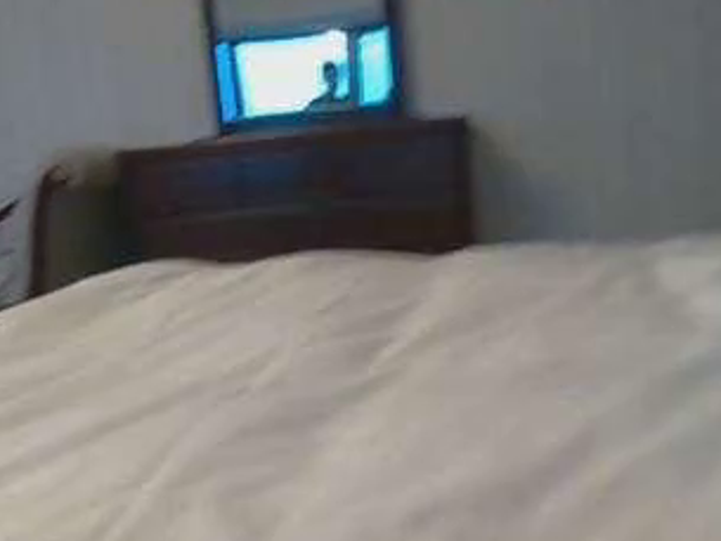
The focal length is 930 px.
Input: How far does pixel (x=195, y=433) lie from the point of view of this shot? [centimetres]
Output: 57.2
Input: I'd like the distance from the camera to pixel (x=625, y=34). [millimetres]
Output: 3310
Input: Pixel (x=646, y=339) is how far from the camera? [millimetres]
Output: 738
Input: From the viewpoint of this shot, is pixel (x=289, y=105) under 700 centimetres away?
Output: Yes.
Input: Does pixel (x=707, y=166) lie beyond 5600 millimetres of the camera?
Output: No.
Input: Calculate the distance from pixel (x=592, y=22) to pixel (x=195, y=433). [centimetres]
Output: 304.0
